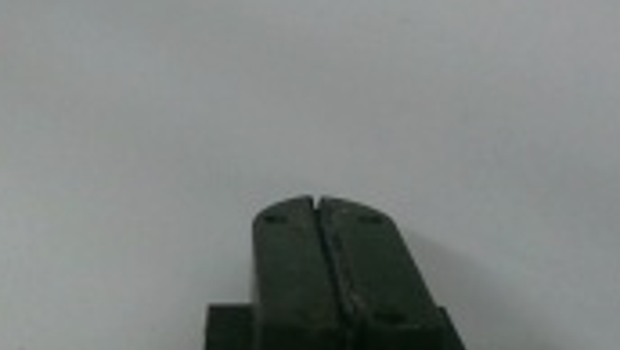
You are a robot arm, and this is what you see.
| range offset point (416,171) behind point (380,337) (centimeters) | 5 |
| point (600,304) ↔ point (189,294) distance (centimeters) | 6 |
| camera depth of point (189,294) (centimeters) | 12 |
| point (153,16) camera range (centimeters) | 14 |
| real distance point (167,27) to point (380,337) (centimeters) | 8 |
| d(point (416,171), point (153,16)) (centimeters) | 5 |
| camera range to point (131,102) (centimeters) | 13 |
